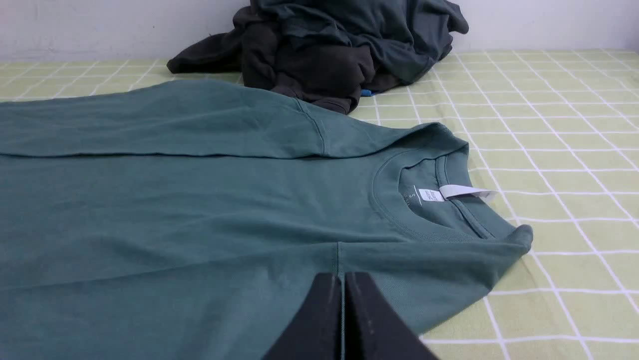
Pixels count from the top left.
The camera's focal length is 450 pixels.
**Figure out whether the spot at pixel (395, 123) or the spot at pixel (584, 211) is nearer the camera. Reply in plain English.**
The spot at pixel (584, 211), it seems.

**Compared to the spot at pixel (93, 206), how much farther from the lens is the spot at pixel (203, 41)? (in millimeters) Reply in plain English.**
290mm, approximately.

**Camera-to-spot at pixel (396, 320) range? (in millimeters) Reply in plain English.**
I'd say 89mm.

